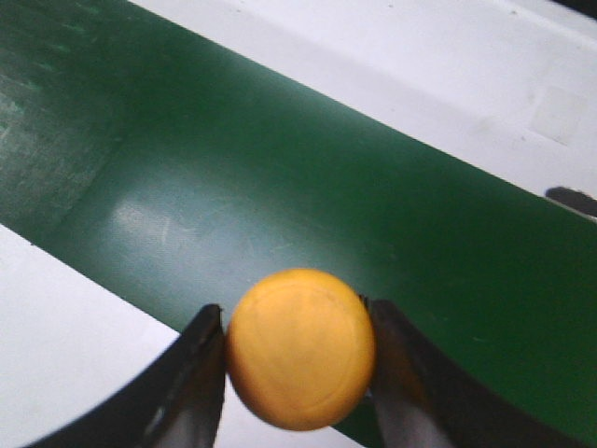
Next: pixel (512,248) or pixel (32,415), which is closer to the camera? Tell me briefly. -> Should be pixel (512,248).
Of the two, pixel (461,95) and pixel (536,390), which is closest to the camera? Answer in a sentence. -> Pixel (536,390) is in front.
what is distance between pixel (314,54) and pixel (512,248)
Tell me briefly. -> approx 8.1 in
